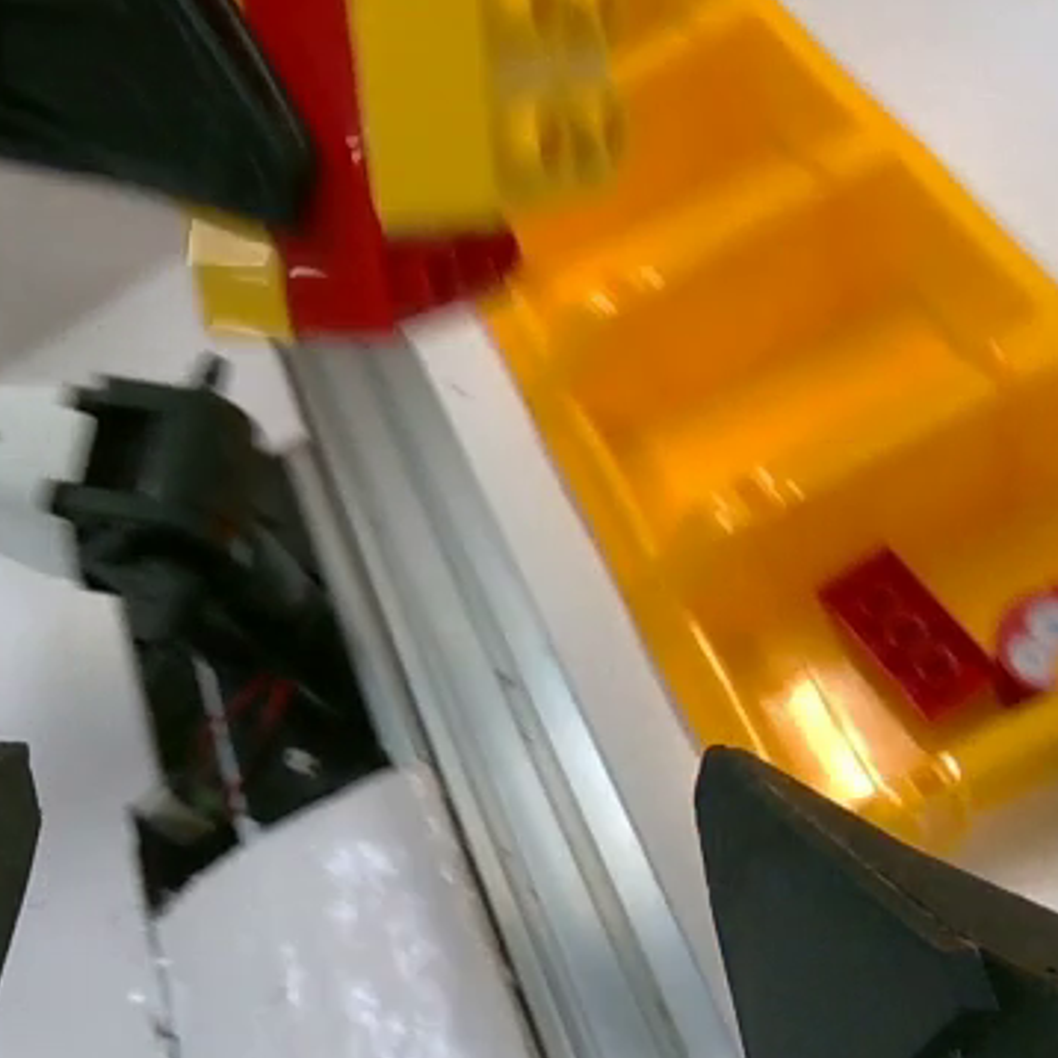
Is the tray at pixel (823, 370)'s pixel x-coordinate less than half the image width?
no
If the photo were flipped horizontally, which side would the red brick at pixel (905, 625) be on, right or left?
left
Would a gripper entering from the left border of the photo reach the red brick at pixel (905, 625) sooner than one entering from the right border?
no
